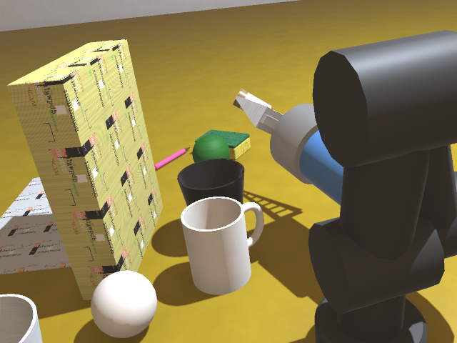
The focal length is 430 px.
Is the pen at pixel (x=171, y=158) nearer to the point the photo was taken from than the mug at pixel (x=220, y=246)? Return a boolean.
false
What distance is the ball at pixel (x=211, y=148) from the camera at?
Along the camera's viewing axis, the ball at pixel (x=211, y=148) is 28.7 inches out.
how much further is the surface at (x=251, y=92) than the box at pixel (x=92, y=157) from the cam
Depth-wise, the surface at (x=251, y=92) exceeds the box at pixel (x=92, y=157) by 29.4 inches.
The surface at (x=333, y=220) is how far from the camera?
In camera coordinates, the surface at (x=333, y=220) has a depth of 13.8 inches.
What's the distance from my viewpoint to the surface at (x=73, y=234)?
The camera is separated from the surface at (x=73, y=234) by 18.2 inches.
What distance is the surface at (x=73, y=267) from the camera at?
From the look of it, the surface at (x=73, y=267) is 19.1 inches from the camera.
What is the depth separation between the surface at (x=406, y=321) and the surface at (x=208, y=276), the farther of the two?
Behind the surface at (x=406, y=321), at a greater camera distance, sits the surface at (x=208, y=276), by 3.9 inches.
